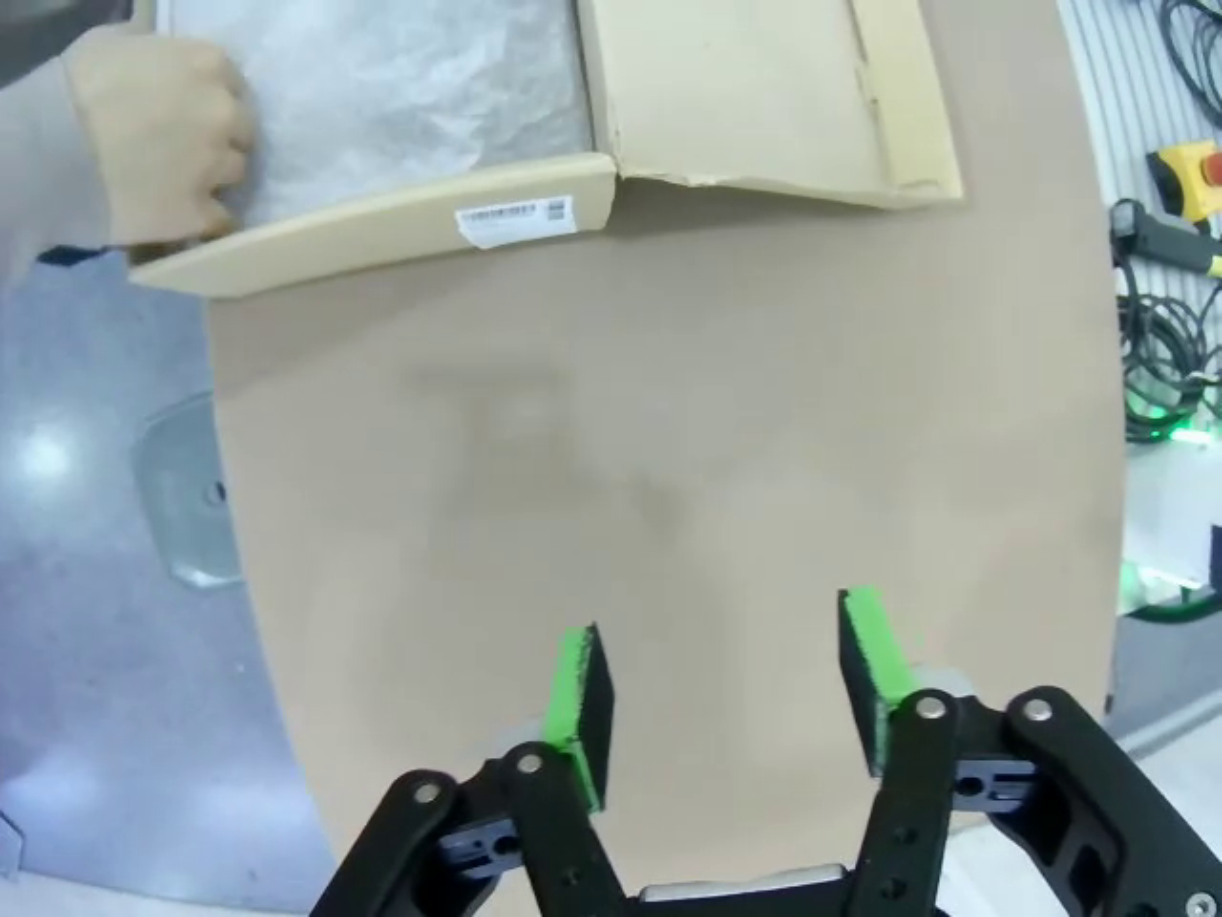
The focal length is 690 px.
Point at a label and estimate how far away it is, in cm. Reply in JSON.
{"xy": [524, 220], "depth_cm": 29.2}
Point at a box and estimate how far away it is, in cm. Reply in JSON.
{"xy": [783, 96], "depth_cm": 30.0}
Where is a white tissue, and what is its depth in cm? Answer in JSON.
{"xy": [379, 94], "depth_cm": 26.5}
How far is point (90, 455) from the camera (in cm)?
122.1
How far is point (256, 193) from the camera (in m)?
0.274
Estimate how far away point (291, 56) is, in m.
0.255
